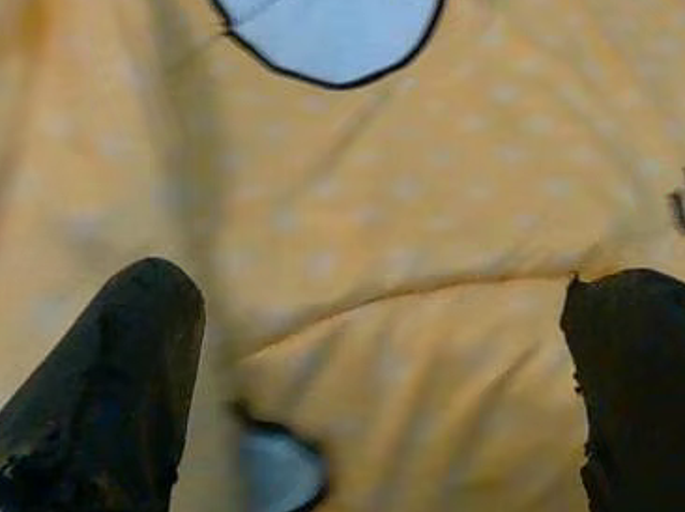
Prompt: what is distance of point (644,77) to the camera
Give it in inches. Return JSON.
Response: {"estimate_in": 14.6}

Prompt: what is distance of point (405,339) to the camera
Give it in inches. Return JSON.
Response: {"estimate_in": 10.2}

Prompt: what is distance of point (53,298) to the camera
Give it in inches. Return JSON.
Response: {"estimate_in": 9.4}

Prompt: what is distance of point (229,258) to the camera
Give it in inches. Return JSON.
Response: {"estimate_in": 11.0}

